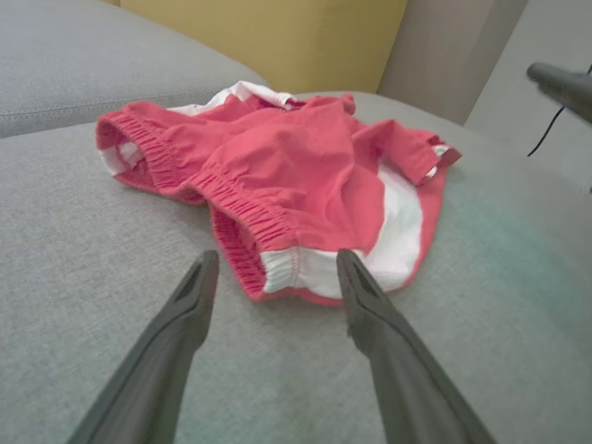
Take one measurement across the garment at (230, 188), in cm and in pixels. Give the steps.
Real span ≈ 24.2 cm
Opposite edges: (113, 175), (438, 213)
Span in pixels = √((438 − 113)² + (213 − 175)²) = 327 px
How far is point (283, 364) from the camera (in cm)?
13.9
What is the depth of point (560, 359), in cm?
18.6
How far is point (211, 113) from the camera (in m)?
0.28
